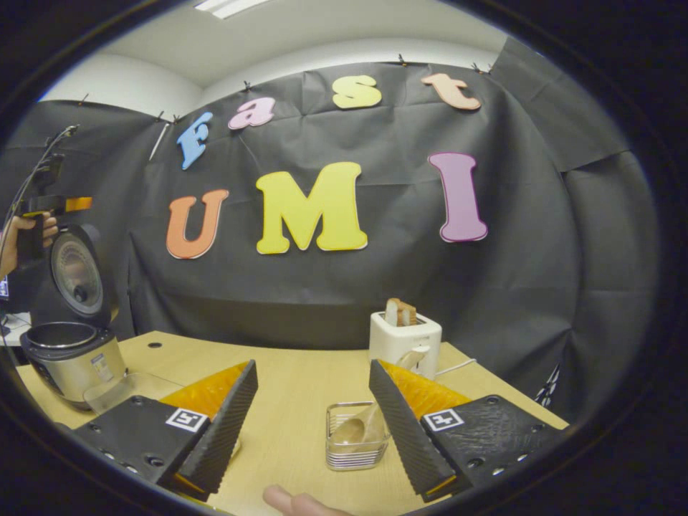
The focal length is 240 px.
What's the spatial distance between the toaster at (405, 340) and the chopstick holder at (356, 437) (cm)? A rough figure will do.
Estimated: 25 cm.
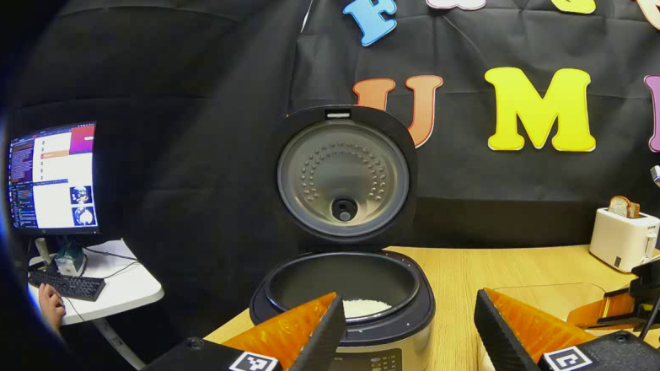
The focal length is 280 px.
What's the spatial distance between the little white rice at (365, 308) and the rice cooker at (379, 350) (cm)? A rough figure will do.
Estimated: 18 cm.
